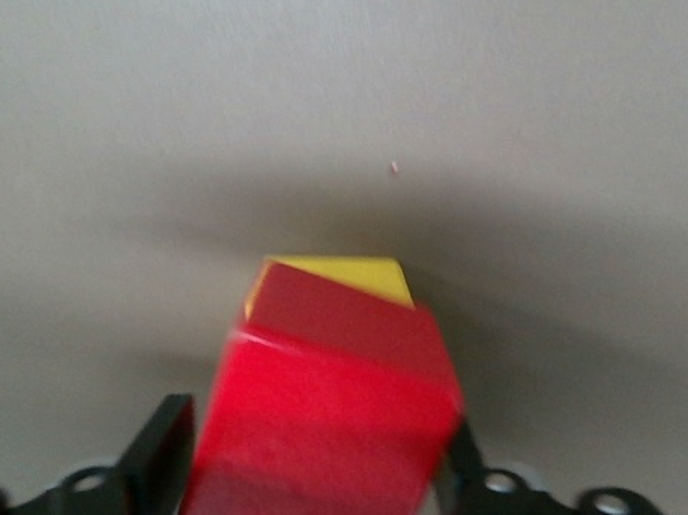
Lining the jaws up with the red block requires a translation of 8 millimeters to the right and 20 millimeters up.
